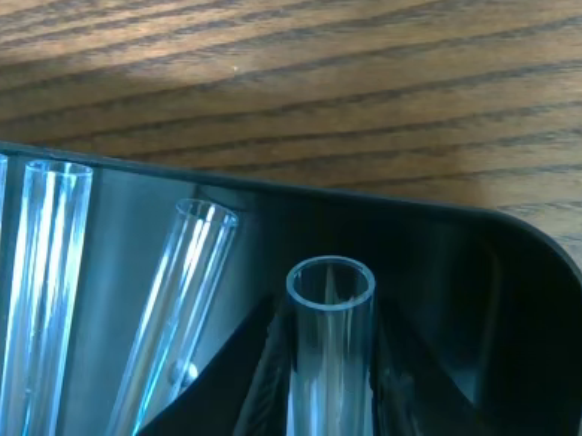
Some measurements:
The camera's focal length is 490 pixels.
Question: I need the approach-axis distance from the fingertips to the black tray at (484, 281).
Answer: 2.6 centimetres

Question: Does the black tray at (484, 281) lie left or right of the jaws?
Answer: right

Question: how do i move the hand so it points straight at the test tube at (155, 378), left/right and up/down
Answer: 5.2 centimetres left and 4.8 centimetres down

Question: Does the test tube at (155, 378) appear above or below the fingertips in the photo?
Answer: below

